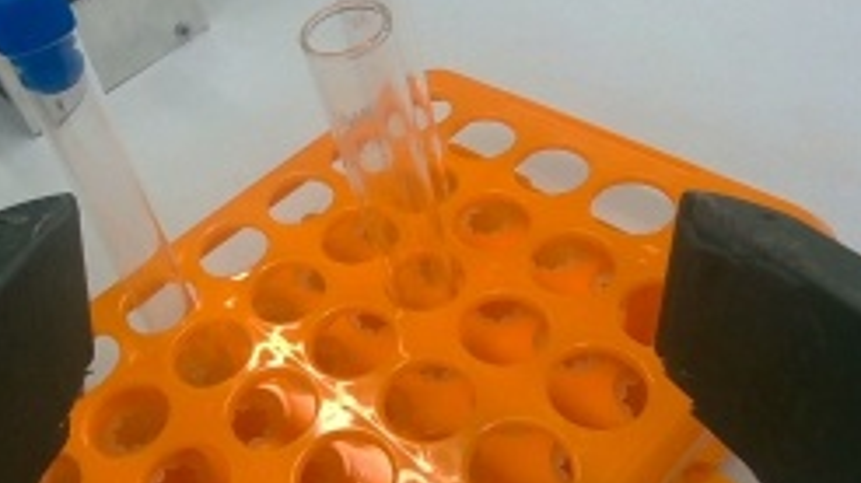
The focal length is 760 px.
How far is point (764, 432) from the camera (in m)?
0.081
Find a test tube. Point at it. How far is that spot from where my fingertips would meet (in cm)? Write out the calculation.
Where the fingertips would meet: at (381, 289), depth ≈ 11.2 cm
Test tube: at (355, 61), depth ≈ 11.8 cm
Ahead = object depth − fingertip depth = 11.8 − 11.2 = 0.6 cm
Right of the fingertips ≈ -0.4 cm
Down from the fingertips ≈ -3.5 cm
Straight-line distance = √(ahead² + right² + down²) = √(0.6² + (-0.4)² + (-3.5)²) = 3.6 cm
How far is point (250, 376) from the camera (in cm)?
16.1
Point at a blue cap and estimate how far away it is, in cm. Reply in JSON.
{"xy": [19, 5], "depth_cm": 13.3}
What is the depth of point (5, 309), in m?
0.078
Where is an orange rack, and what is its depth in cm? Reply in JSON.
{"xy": [365, 481], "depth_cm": 14.4}
